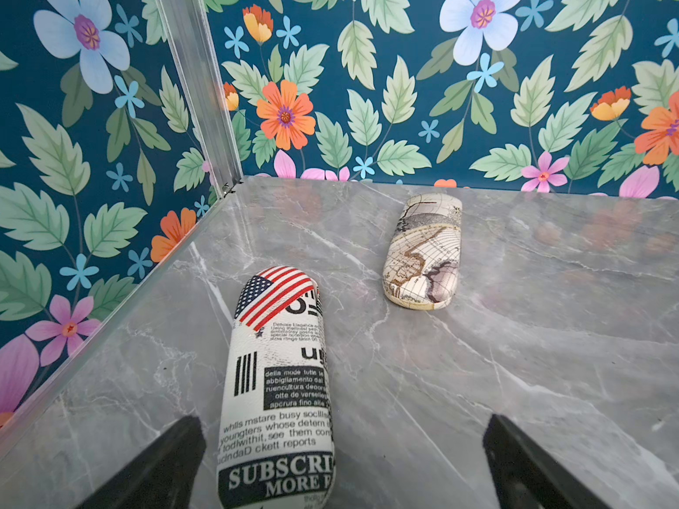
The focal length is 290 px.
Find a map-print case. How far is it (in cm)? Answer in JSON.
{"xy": [424, 250], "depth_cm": 24.2}
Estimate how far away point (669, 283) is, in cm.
27.4
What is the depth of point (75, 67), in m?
0.267
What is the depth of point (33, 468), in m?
0.175
